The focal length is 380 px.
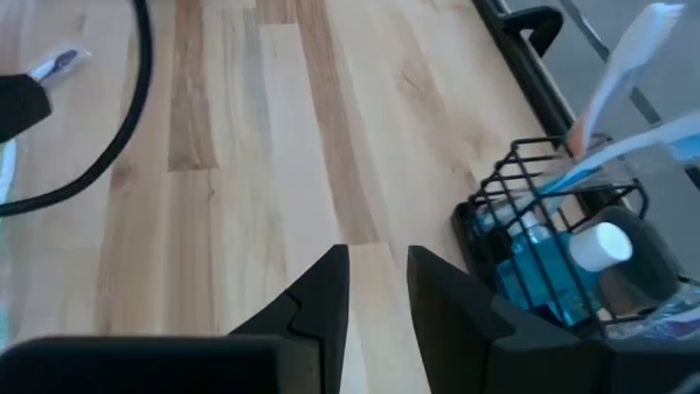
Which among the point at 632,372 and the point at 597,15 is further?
the point at 597,15

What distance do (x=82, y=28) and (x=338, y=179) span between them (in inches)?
12.20

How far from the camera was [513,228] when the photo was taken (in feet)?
0.843

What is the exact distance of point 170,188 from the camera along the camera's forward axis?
0.302 m

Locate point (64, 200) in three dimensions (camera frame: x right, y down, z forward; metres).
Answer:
(-0.220, 0.003, 0.285)

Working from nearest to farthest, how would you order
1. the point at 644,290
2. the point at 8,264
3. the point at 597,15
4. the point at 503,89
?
the point at 644,290 < the point at 8,264 < the point at 503,89 < the point at 597,15

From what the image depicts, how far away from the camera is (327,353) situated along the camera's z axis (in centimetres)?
6.4

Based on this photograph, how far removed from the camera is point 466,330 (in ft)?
0.219

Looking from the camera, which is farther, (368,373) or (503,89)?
(503,89)

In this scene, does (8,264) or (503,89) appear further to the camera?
(503,89)

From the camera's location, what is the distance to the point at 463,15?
46.7 cm

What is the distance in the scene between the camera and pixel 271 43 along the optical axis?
39.9 cm

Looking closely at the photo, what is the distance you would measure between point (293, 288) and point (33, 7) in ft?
1.609

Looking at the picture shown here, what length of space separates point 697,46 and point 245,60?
2646 mm

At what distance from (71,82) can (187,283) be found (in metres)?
0.231

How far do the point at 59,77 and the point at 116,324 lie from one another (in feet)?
0.803

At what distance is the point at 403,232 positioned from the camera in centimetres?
31.1

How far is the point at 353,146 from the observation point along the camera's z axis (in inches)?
13.65

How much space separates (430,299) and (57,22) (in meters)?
0.475

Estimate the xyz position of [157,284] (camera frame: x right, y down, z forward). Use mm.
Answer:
(-136, 62, 264)

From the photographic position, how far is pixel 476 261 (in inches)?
11.41

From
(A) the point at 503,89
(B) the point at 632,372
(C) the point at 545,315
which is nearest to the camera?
(B) the point at 632,372

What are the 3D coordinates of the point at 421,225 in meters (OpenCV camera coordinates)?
(0.059, 0.023, 0.316)
